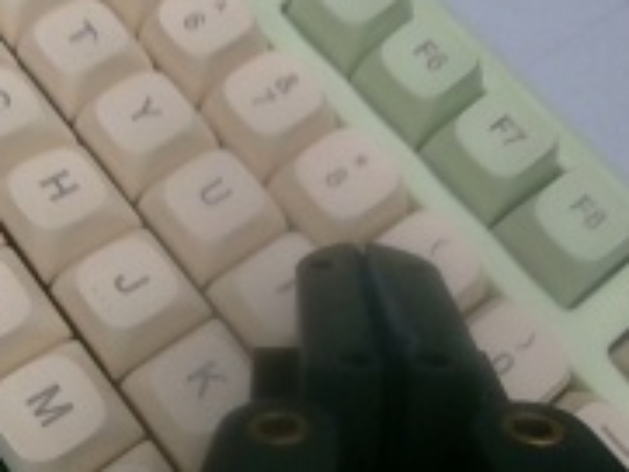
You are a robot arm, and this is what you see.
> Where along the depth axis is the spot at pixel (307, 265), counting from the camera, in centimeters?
Estimated at 11.1cm.
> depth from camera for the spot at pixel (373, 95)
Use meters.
The spot at pixel (373, 95) sits about 0.136m away.
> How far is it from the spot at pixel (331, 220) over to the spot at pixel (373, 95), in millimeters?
About 30mm, straight-line.
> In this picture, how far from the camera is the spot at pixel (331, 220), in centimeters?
It's roughly 11.8cm from the lens.
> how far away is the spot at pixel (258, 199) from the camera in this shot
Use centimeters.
It's about 11.9cm away.
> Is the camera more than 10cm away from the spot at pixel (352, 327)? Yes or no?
No
